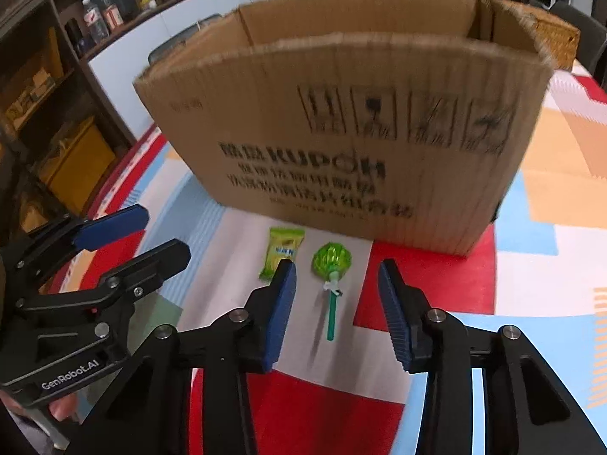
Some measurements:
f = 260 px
Of the yellow-green packet at (284, 241) and the green candy at (331, 258), the shallower in depth is the green candy.
The span of the green candy at (331, 258) from edge to edge is 1.0 in.
